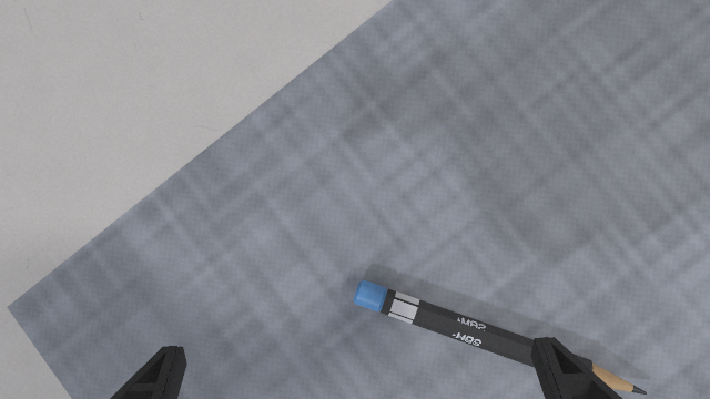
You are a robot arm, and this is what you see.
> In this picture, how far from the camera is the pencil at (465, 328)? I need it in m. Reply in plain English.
Looks like 0.205 metres.
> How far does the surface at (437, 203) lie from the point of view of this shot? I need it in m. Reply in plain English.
It's roughly 0.215 metres from the lens.
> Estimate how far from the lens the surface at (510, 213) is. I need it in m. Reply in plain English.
0.213 metres from the camera.
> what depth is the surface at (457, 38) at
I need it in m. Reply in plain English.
About 0.216 metres.
